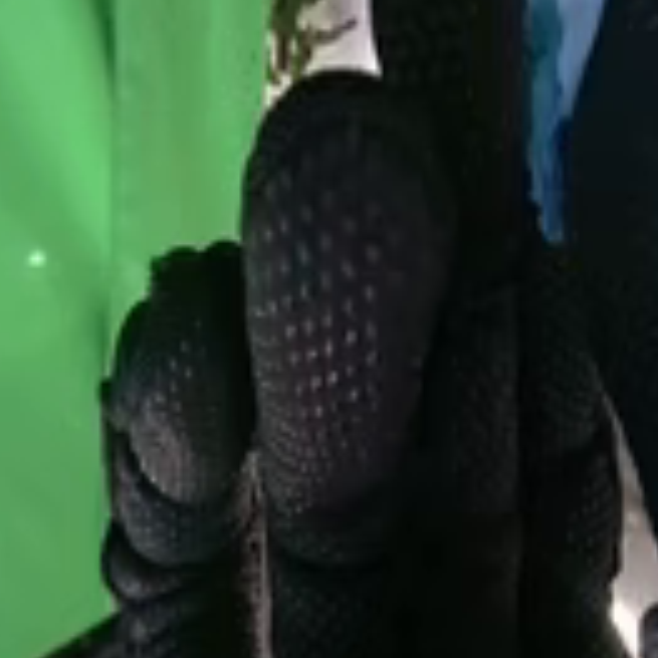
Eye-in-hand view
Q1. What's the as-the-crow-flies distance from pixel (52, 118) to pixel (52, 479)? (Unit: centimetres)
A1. It comes to 43.3 centimetres.

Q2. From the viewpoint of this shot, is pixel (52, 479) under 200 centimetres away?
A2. yes

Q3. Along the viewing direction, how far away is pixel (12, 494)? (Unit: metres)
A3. About 1.218 metres from the camera.

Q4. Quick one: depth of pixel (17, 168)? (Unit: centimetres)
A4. It's roughly 111.2 centimetres from the lens.

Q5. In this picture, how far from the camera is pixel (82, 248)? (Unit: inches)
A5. It's roughly 48.1 inches from the lens.

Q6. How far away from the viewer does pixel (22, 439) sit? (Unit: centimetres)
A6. Roughly 121.1 centimetres from the viewpoint.

